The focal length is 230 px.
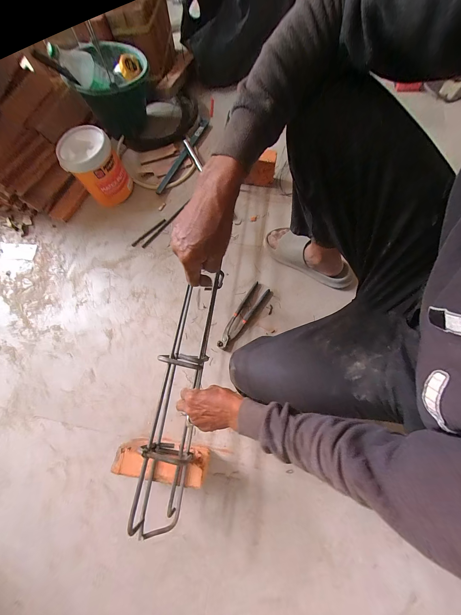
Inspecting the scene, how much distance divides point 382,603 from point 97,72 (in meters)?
1.467

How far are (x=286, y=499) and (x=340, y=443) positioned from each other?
1.191ft

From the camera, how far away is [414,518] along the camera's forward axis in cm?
19.8

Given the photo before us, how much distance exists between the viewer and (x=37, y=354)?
0.632 m

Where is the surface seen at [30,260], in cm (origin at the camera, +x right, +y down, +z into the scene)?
(-64.7, -15.1, 73.1)

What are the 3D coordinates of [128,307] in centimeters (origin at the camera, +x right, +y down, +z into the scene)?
(-30.1, 0.0, 66.7)

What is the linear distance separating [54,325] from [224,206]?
0.660 metres

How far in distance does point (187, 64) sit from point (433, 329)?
49.45 inches

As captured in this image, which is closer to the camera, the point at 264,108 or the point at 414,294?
the point at 264,108

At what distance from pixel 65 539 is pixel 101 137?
1.015 m

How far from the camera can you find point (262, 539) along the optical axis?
1.628 ft

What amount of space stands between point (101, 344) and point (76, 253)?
0.327 m

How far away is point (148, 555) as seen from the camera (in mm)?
487

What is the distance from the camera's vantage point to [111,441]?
1.845 ft

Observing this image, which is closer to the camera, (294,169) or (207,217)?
(207,217)

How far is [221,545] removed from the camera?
19.33 inches

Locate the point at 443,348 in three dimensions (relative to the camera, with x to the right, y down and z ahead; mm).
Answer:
(194, 37, 205)

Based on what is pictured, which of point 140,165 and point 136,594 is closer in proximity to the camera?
point 136,594

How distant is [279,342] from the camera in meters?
0.452

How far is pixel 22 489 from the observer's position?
0.540 metres

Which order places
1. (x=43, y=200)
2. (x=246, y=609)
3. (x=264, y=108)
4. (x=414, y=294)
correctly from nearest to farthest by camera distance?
(x=264, y=108)
(x=414, y=294)
(x=246, y=609)
(x=43, y=200)

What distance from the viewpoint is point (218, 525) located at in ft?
1.646

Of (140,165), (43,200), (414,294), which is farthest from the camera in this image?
(140,165)
